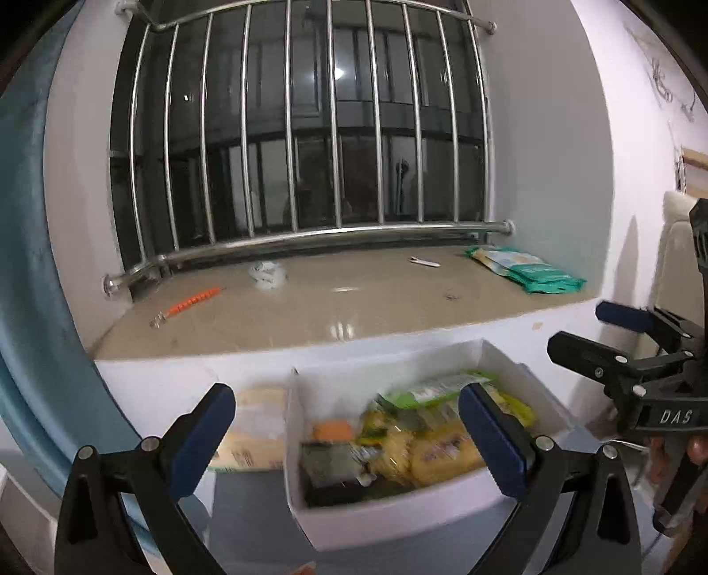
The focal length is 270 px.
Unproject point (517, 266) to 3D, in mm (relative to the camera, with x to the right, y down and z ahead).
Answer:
(435, -100, 599)

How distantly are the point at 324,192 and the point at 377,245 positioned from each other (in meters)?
0.268

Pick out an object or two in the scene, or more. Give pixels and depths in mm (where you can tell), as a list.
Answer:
- small white roll [266, 274]: 603 mm
- tan window sill [336, 305]
- steel window grille [310, 133]
- pale bag [257, 429]: 277 mm
- white box [390, 522]: 184 mm

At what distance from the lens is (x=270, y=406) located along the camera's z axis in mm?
322

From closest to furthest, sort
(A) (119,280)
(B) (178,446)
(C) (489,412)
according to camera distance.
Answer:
1. (B) (178,446)
2. (C) (489,412)
3. (A) (119,280)

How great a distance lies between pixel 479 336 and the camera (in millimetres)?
432

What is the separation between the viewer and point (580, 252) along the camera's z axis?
1.738ft

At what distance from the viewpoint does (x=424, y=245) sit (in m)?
0.934

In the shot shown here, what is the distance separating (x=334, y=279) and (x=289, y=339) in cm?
26.8

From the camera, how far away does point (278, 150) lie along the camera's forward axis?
2.223 feet

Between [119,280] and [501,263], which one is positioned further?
[501,263]

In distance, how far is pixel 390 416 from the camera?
330 mm

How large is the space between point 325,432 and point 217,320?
294mm

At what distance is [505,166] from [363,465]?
100.1 cm

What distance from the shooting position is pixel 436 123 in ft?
2.352

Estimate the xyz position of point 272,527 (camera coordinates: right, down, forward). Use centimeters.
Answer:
(-8.8, 25.7, 22.7)

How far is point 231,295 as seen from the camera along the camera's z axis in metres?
0.586
